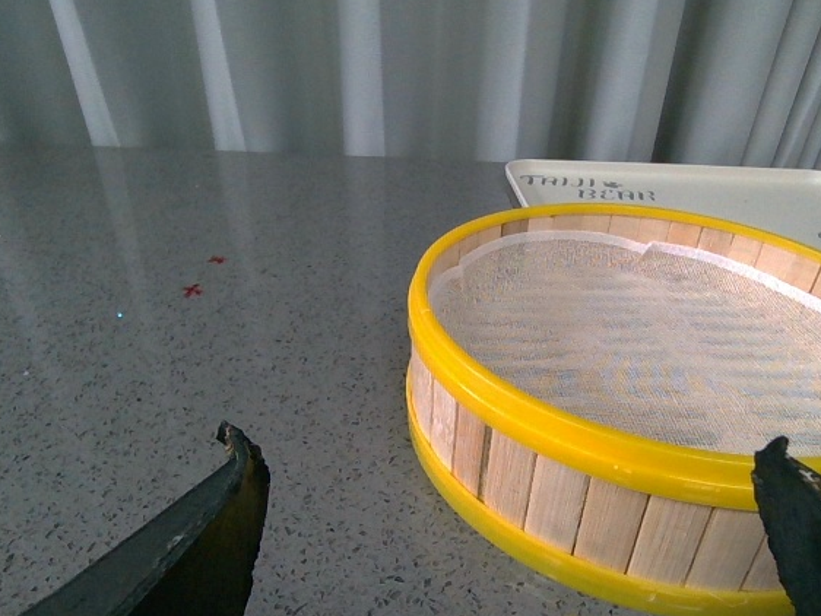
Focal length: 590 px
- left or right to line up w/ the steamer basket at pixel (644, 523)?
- Right.
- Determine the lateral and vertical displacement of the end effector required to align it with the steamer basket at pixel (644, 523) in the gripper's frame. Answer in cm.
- Shift 4.9 centimeters right and 6.6 centimeters down.
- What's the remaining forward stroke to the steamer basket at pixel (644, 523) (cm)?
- I'd say 4.8 centimeters.
